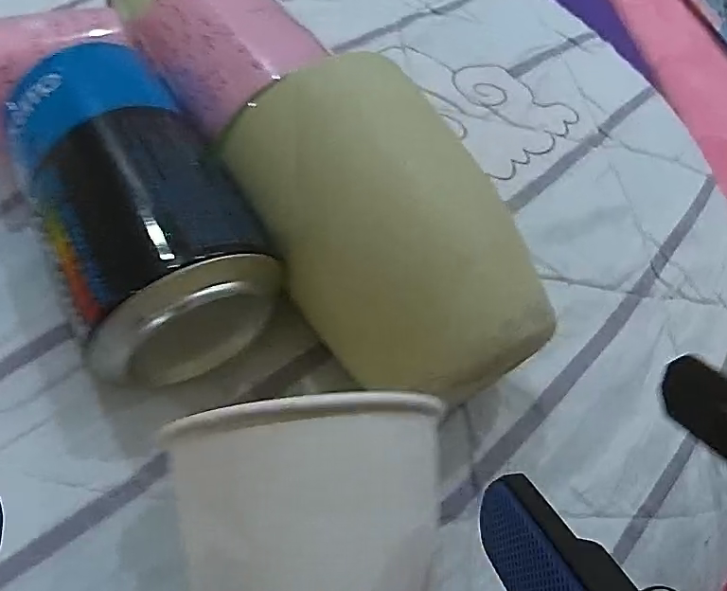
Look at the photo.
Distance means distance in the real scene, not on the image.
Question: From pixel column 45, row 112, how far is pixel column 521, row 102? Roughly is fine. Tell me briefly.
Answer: Around 0.24 metres.

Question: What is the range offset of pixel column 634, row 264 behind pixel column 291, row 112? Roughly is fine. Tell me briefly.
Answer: My estimate is 0.08 metres.

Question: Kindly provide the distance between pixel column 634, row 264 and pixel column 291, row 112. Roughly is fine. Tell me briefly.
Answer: They're about 0.17 metres apart.

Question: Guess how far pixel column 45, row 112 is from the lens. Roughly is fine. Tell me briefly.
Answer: Around 0.16 metres.

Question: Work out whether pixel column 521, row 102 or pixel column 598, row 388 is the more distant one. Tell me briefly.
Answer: Pixel column 521, row 102 lies farther out.

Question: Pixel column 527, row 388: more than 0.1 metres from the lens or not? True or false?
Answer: true

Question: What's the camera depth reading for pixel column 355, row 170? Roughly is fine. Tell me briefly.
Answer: Around 0.16 metres.

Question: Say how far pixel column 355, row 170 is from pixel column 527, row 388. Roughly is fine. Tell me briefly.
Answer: 0.10 metres

